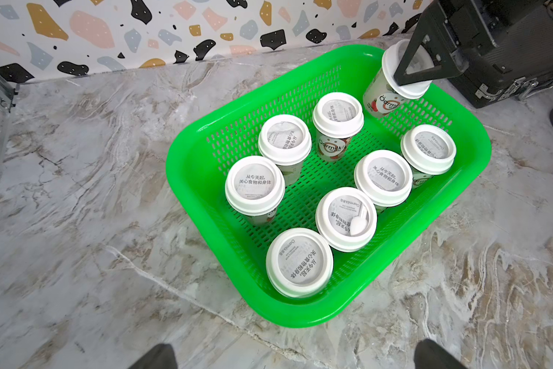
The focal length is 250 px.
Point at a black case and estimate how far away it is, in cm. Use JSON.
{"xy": [543, 50], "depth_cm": 47.7}
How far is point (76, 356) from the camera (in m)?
0.281
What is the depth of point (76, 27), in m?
0.429
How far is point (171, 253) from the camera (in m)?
0.336
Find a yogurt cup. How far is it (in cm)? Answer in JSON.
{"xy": [255, 186], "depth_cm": 30.0}
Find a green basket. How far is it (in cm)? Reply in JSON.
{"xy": [220, 138], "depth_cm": 33.2}
